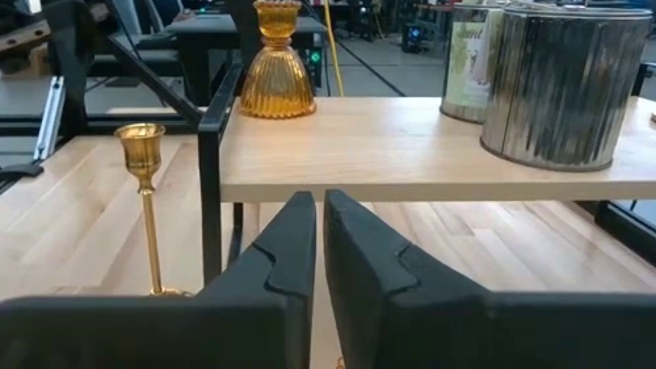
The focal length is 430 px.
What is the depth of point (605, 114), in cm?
24.5
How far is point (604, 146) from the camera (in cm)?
25.3
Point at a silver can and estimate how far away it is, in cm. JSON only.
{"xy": [574, 46], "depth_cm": 23.5}
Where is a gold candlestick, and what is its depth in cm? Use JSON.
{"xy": [139, 137], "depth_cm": 27.5}
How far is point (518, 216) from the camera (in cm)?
50.1
